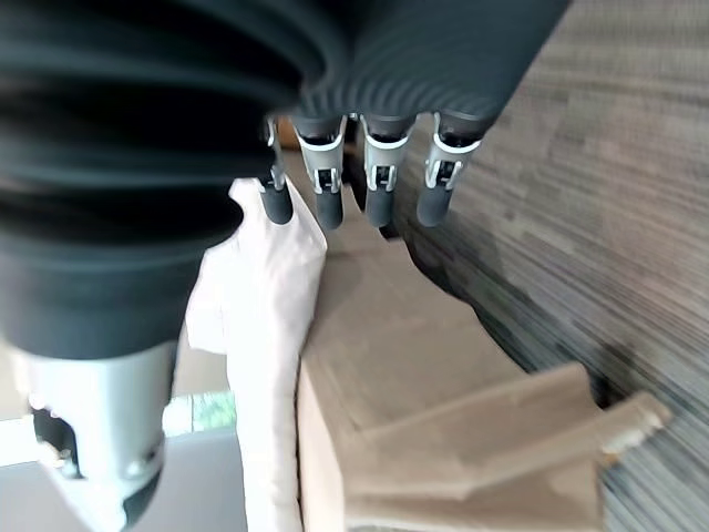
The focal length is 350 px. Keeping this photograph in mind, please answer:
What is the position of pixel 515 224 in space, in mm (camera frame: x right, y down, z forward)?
(397, -130, 783)

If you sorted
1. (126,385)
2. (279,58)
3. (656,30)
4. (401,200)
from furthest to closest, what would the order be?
(401,200) → (656,30) → (126,385) → (279,58)

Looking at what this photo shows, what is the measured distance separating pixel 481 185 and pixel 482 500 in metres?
0.677

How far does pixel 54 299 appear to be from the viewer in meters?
0.063

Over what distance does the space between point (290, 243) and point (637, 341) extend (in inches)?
25.67

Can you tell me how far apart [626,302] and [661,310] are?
0.052 metres

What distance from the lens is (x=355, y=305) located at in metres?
0.707

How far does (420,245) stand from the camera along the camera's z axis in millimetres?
1103

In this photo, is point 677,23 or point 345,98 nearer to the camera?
point 345,98

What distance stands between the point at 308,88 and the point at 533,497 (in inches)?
23.39

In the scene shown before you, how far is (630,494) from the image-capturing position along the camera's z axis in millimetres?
614

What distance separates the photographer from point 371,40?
62 millimetres

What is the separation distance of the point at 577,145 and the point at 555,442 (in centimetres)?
51.8

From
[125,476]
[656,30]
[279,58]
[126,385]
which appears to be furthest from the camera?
[656,30]

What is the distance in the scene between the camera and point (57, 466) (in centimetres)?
13.0

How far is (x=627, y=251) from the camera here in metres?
0.593

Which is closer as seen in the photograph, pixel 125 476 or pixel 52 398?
pixel 52 398

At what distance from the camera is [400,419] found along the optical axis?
20.50 inches

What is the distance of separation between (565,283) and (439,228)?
388mm

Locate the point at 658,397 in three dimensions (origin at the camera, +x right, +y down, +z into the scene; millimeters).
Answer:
(523, 187, 568)

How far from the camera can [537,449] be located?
480 millimetres

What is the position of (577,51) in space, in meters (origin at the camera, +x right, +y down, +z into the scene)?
(0.428, -0.413, 0.622)

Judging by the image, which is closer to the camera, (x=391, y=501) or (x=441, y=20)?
(x=441, y=20)
